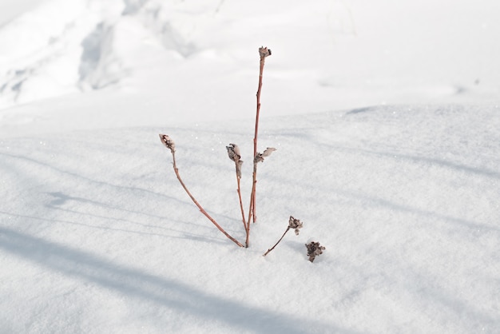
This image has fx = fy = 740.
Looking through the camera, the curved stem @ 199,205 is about 56 centimeters away.
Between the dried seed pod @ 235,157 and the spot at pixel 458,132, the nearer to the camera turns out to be the dried seed pod @ 235,157.
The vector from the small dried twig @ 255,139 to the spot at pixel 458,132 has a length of 24 centimeters.
